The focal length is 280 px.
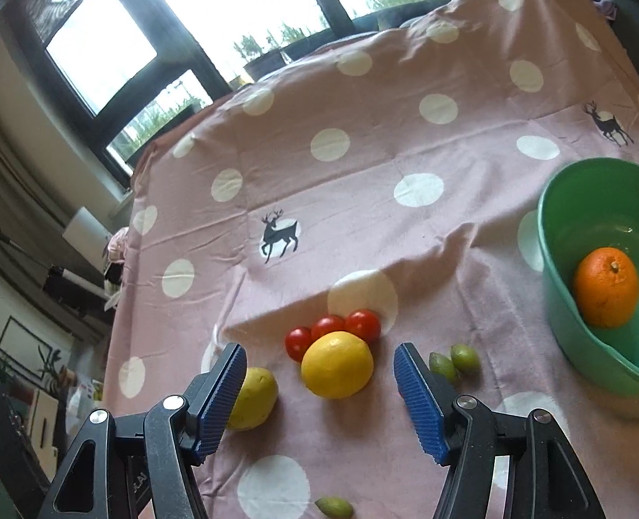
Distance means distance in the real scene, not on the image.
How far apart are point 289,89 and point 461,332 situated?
1.573 feet

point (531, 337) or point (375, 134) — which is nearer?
point (531, 337)

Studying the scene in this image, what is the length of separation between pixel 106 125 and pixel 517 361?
1.448 meters

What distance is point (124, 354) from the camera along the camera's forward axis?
1.142ft

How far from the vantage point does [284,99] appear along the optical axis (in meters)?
0.448

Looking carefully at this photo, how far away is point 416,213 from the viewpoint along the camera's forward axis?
29.5 cm

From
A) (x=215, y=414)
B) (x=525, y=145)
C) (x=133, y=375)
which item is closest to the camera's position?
(x=215, y=414)

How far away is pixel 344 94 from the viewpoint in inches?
16.63

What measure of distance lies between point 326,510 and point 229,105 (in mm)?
634

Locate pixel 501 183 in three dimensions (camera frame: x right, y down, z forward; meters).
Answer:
(0.206, -0.089, 0.259)

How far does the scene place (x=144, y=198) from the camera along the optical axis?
503 mm

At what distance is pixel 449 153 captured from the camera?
0.335 meters

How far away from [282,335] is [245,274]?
0.136 m

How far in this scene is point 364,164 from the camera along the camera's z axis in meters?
0.391

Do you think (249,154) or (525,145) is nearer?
(525,145)

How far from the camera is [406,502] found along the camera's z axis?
125mm

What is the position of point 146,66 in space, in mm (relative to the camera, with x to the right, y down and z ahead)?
(-682, -780, 746)

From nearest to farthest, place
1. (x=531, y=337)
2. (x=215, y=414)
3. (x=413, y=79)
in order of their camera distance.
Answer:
(x=215, y=414), (x=531, y=337), (x=413, y=79)

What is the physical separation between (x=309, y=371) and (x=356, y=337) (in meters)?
0.043

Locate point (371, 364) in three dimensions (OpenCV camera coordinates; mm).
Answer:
(38, 77, 192)

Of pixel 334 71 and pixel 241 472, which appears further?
pixel 334 71

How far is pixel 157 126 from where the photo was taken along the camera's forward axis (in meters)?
1.000

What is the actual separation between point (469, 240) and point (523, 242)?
5.6 cm
